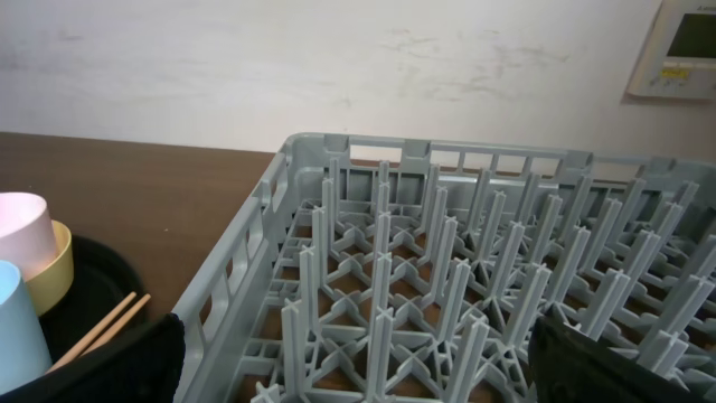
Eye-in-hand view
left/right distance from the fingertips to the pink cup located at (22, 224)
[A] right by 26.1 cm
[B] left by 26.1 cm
B
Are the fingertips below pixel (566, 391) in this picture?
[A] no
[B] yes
A
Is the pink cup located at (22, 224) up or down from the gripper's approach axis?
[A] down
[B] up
A
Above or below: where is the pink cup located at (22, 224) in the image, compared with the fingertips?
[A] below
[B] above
B
